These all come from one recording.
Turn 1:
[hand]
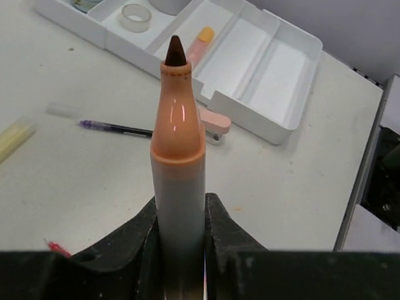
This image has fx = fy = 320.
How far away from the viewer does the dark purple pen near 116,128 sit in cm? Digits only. 43.3
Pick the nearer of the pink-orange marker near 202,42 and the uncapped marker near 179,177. uncapped marker
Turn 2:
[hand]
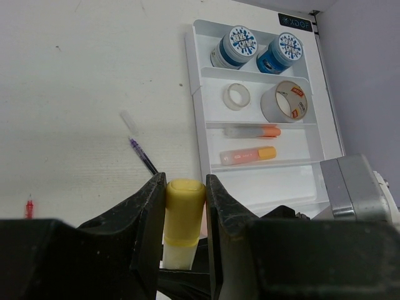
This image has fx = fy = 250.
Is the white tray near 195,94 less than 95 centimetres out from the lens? Yes.
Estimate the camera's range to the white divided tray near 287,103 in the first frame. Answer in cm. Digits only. 56.6
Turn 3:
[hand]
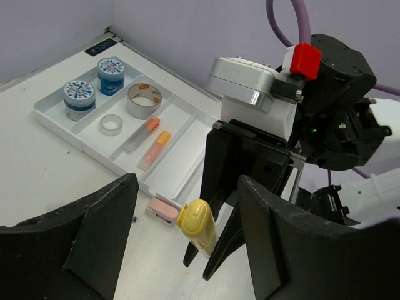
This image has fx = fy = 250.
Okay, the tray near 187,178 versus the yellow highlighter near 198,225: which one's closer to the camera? yellow highlighter
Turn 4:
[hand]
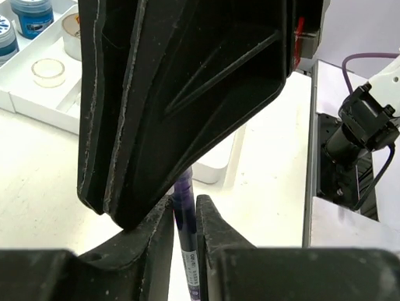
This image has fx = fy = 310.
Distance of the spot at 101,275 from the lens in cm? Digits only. 4.9
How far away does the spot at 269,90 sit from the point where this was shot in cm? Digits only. 11.6
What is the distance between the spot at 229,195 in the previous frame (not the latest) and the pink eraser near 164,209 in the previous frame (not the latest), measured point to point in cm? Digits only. 26.0
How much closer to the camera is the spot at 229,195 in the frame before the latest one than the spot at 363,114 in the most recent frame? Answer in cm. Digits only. 20.2
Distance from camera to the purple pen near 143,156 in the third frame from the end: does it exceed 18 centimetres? Yes.
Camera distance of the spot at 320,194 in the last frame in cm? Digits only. 49.2
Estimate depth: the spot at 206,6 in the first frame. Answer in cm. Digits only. 65.2
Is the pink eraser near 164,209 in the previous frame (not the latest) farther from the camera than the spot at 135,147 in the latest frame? Yes.
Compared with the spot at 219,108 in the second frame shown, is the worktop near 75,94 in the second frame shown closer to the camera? Yes.
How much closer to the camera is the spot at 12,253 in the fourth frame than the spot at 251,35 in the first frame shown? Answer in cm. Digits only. 60.8
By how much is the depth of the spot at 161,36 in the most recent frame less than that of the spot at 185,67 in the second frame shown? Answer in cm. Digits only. 39.1
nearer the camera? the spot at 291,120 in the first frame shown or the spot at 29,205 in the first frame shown spot at 29,205 in the first frame shown
